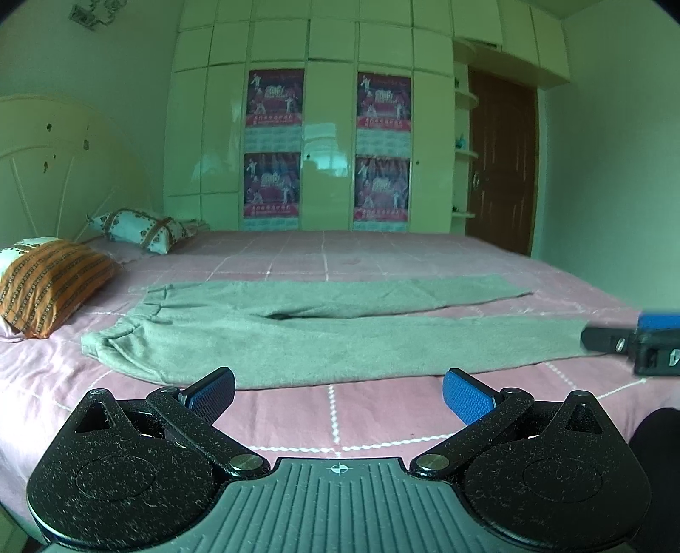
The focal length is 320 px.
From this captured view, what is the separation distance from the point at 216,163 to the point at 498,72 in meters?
2.645

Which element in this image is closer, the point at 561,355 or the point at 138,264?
the point at 561,355

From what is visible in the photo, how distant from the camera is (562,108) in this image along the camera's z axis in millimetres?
2082

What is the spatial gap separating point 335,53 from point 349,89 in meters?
0.310

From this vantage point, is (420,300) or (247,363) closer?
(247,363)

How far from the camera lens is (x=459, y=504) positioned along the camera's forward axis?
0.049 meters

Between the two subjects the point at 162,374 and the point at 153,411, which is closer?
the point at 153,411

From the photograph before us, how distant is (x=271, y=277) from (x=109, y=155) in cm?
124.2

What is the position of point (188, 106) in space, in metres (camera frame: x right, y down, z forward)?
(-1.035, -1.298, 1.756)

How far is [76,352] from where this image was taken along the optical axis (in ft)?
1.078

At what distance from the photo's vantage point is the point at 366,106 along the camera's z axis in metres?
1.895

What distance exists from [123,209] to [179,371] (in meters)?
1.014

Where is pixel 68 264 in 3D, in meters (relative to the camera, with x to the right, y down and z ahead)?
(-0.603, -0.061, 0.520)

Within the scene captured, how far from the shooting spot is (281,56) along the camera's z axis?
1.713 m

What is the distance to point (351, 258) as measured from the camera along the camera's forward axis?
91.8cm

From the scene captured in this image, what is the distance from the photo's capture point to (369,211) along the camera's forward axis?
2135 millimetres

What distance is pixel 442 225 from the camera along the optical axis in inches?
86.70
